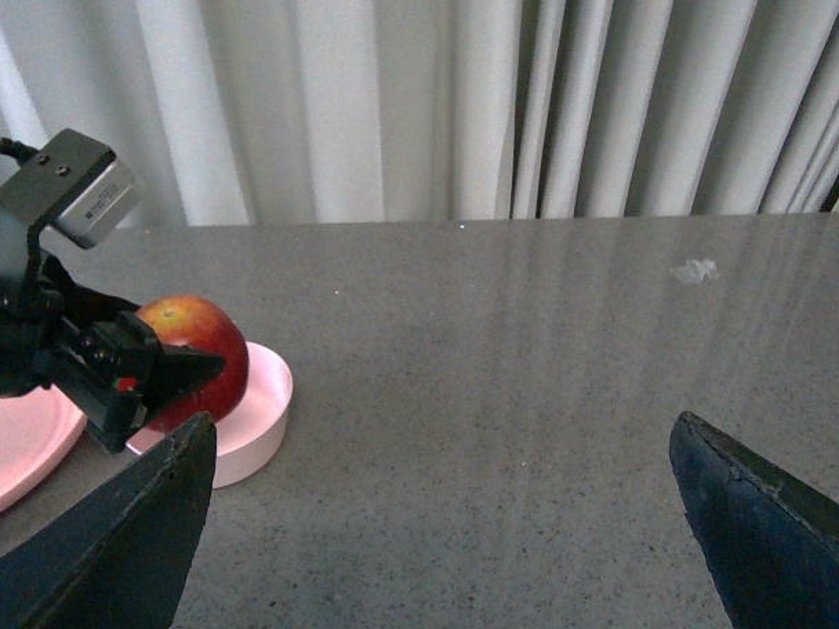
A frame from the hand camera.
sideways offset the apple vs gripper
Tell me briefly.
About 13.0 cm left.
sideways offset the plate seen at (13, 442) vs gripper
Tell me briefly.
About 29.0 cm left.
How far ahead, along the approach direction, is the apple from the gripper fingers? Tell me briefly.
20.2 cm along the approach axis.
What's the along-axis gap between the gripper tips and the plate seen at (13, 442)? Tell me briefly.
21.7 cm in the pointing direction.
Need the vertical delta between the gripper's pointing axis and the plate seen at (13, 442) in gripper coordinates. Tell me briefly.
Roughly 21.6 cm down.
